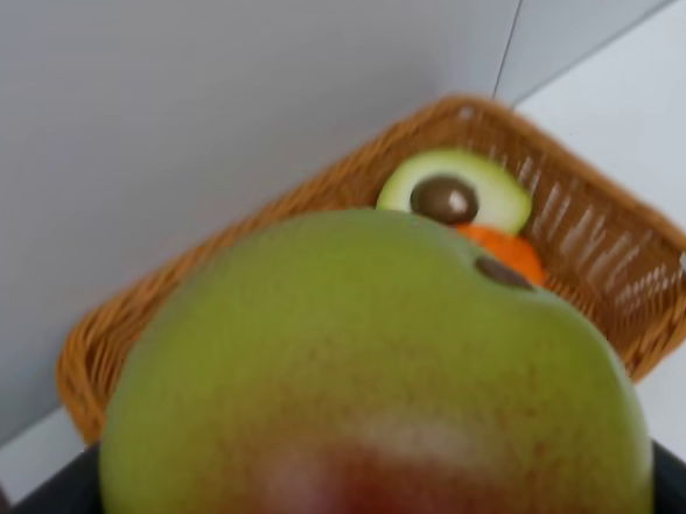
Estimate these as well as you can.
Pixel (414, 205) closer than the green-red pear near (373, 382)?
no
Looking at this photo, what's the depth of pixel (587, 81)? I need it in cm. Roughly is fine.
50 centimeters
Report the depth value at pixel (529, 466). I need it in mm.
75 millimeters
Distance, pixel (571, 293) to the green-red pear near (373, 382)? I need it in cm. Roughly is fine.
35 centimeters
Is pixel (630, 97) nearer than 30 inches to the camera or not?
yes
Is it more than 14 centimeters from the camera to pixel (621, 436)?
no
